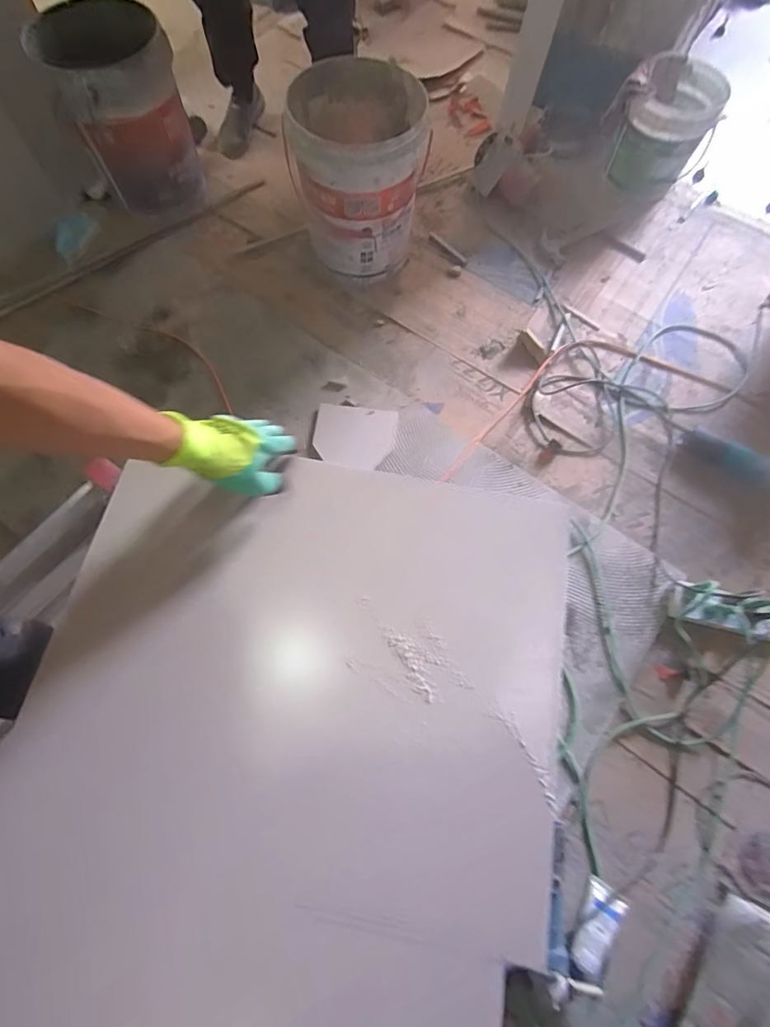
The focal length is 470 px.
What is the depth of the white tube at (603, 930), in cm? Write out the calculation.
Opposite edges: (610, 887), (583, 980)
Actual size: about 15.8 cm
Size in pixels = sqrt((610 - 583)^2 + (980 - 887)^2) = 97 px
Depth = focal length * actual size / size in pixels = 470 * 15.8 / 97 = 76.6 cm
